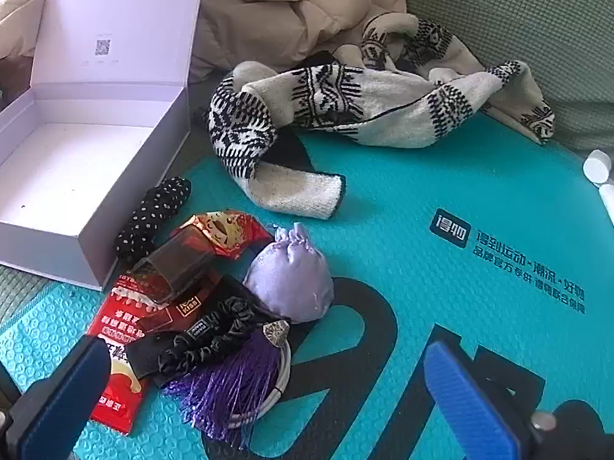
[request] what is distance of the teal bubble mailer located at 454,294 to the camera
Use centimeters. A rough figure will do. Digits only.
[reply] 28
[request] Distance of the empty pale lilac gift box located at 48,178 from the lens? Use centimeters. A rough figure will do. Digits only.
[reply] 36
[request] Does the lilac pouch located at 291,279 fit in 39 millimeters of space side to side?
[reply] no
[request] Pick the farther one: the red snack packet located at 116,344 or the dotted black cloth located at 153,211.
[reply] dotted black cloth
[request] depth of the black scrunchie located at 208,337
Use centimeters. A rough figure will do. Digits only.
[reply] 23
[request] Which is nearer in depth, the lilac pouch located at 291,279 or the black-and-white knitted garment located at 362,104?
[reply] lilac pouch
